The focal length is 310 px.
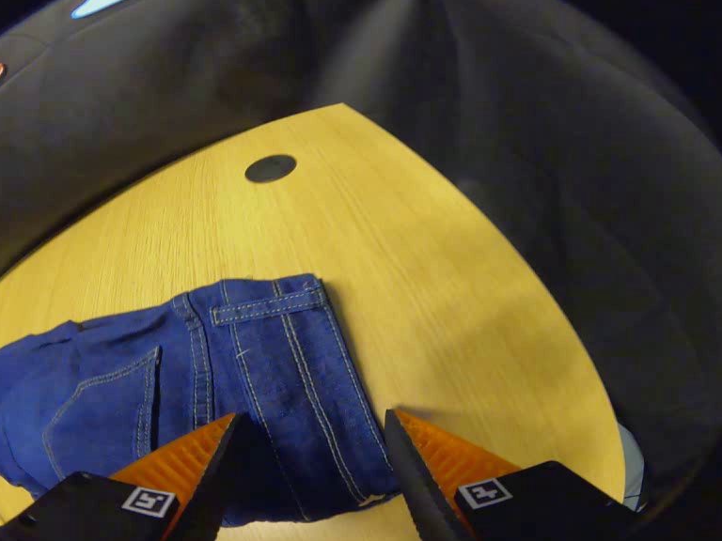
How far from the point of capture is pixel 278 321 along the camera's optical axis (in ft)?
0.486

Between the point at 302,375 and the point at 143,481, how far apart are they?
9.1 centimetres

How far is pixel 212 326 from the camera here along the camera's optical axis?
147mm

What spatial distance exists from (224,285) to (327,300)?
0.199 ft

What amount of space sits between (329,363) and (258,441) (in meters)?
0.055

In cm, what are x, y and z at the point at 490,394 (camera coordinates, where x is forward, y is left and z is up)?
(12.6, -6.6, -6.6)

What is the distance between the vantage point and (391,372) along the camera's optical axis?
0.136m

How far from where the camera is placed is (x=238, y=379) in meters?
0.129

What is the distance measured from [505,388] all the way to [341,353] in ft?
0.283

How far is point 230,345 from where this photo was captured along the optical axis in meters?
0.140

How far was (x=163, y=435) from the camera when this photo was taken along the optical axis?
10.5 cm

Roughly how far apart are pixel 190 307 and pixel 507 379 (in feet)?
0.585

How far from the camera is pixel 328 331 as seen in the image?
0.486 ft

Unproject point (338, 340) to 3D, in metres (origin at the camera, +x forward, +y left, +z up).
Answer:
(0.146, 0.010, -0.039)

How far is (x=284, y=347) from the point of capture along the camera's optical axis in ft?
0.459

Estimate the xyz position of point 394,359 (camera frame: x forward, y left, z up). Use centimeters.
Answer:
(14.0, -1.7, -4.8)

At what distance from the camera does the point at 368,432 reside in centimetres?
11.9

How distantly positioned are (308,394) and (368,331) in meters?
0.046
